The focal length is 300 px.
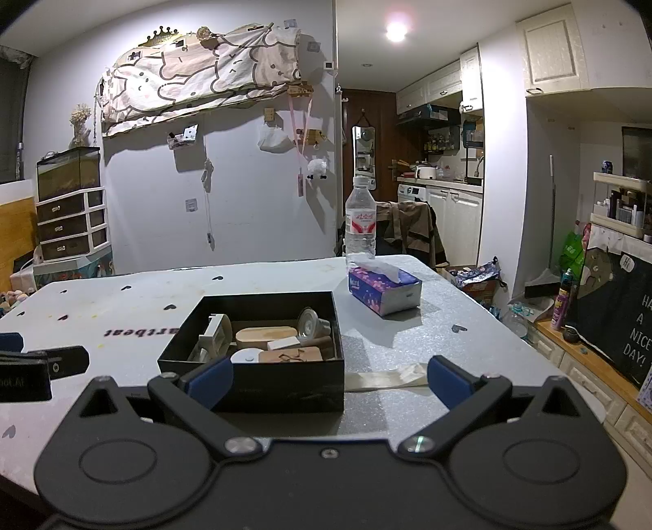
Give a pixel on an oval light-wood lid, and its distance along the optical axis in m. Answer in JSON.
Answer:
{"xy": [265, 336], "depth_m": 0.398}

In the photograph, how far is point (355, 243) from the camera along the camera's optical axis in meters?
0.629

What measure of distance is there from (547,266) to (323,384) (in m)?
1.776

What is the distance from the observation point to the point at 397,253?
131.7 centimetres

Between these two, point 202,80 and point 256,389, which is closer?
point 256,389

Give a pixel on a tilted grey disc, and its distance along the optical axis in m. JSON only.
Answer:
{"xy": [308, 323], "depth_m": 0.425}

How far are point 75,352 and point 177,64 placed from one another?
138.3 centimetres

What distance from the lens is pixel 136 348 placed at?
1.303 ft

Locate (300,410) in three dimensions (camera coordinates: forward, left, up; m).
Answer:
(0.296, 0.034, -0.133)

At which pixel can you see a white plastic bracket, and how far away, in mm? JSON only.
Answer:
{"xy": [215, 332], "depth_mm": 364}

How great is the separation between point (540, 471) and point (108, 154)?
5.261 feet

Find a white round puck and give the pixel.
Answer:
[246, 356]

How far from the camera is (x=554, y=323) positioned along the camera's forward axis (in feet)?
4.221

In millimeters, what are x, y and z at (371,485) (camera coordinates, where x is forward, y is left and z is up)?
(41, -6, -33)

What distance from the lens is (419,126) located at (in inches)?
118.33

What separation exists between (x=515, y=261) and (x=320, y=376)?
1658 mm

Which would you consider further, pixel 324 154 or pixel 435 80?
pixel 435 80

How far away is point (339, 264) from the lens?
770 mm

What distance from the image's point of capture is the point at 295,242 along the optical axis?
1.350 meters

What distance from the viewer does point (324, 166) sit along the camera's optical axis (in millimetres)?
1206

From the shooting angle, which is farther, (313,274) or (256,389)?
(313,274)
